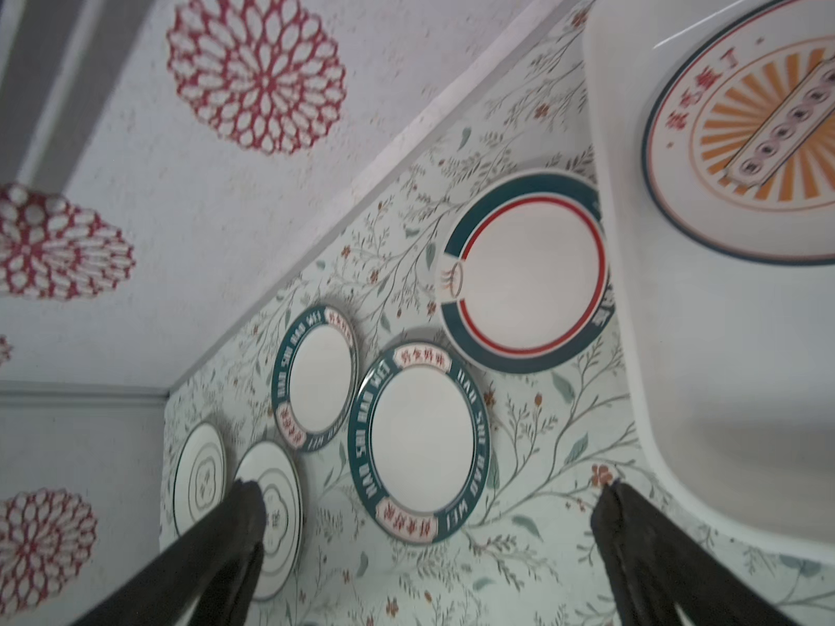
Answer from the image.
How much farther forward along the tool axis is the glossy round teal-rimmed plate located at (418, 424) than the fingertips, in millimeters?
around 223 millimeters

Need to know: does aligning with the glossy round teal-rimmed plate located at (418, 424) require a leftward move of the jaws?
yes

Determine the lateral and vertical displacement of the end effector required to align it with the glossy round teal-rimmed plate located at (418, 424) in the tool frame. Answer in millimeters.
22 millimeters to the left, 187 millimeters down

